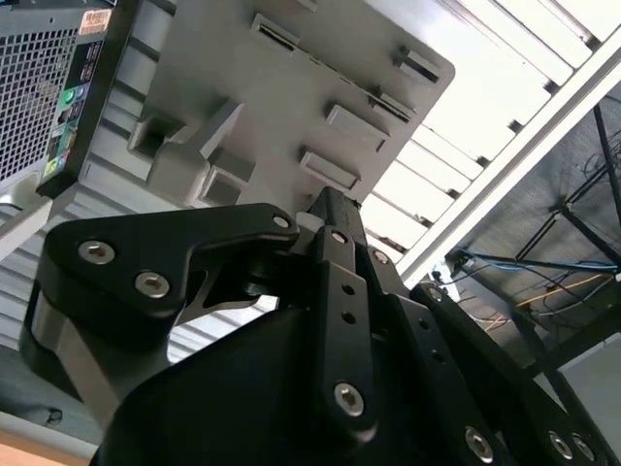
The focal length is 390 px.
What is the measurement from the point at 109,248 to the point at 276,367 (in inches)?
1.62

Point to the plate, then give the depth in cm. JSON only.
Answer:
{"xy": [291, 87], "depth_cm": 32.2}

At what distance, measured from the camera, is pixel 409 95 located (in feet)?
1.054

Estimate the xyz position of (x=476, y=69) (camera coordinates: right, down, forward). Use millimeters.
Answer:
(139, -133, 317)

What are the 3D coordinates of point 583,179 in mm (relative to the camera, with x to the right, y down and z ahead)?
(885, -164, 1225)

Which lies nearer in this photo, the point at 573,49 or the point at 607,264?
the point at 573,49

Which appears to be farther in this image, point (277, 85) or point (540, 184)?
point (540, 184)

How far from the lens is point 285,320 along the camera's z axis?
0.088m

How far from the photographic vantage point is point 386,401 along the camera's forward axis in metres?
0.078

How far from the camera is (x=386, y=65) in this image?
0.310 m

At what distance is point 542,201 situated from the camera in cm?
126.9

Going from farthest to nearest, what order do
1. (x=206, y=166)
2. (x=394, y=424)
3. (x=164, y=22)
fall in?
(x=164, y=22) → (x=206, y=166) → (x=394, y=424)

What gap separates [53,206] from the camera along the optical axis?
0.337m

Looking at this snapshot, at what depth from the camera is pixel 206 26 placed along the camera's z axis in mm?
301

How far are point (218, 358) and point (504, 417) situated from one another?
7.0 centimetres

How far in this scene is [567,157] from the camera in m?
1.190

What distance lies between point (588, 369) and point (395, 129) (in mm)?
1327
